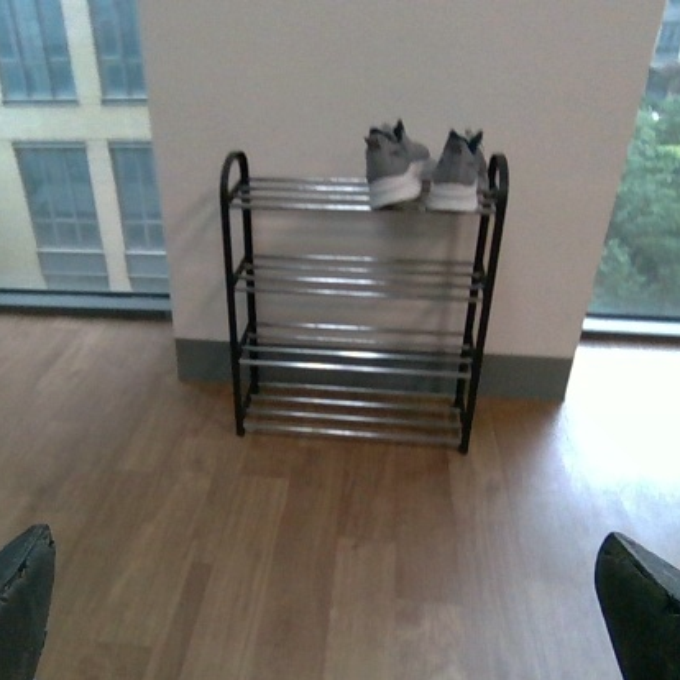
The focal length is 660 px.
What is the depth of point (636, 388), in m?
1.437
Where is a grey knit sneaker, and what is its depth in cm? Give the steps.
Pixel: (395, 184)
Endpoints: (388, 131), (397, 203)
Size in pixels = sqrt((397 - 388)^2 + (203 - 131)^2) = 73 px
True size ≈ 11.8 cm
Distance from the camera = focal length * true size / size in pixels = 660 * 11.8 / 73 = 106.7 cm
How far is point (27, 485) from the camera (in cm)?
123.1
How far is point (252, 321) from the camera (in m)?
1.420
